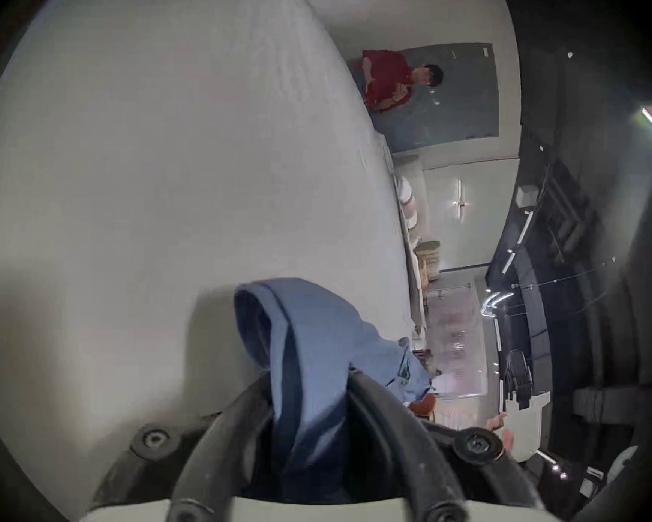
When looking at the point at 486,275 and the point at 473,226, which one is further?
the point at 486,275

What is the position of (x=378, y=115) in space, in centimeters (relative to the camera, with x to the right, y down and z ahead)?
(72.1, -195.7, 241.0)

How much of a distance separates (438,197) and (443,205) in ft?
0.759

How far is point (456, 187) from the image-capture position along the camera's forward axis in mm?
3153

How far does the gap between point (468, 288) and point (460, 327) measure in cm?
128.7

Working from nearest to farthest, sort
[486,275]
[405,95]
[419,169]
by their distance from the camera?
[405,95]
[419,169]
[486,275]

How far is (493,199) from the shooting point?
3153 millimetres

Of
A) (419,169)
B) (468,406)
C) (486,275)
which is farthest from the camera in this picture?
(486,275)

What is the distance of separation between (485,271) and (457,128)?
15.192 ft

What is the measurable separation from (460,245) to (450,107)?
10.994ft

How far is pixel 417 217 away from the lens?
3609 mm

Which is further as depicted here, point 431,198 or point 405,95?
point 431,198

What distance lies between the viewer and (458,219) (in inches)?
148.93

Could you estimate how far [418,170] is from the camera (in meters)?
2.863

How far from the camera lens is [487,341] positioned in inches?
186.21

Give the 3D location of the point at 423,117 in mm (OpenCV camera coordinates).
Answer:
(1326, -1955, 2305)

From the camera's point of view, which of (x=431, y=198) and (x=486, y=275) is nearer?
(x=431, y=198)

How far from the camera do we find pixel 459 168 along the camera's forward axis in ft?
9.299

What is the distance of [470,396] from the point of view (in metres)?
4.172

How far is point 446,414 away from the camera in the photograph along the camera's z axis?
4422 millimetres

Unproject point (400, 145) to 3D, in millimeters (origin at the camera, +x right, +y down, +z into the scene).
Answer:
(1097, -1705, 2750)

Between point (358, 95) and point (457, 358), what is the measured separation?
7.131 meters

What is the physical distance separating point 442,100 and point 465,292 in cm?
585.9
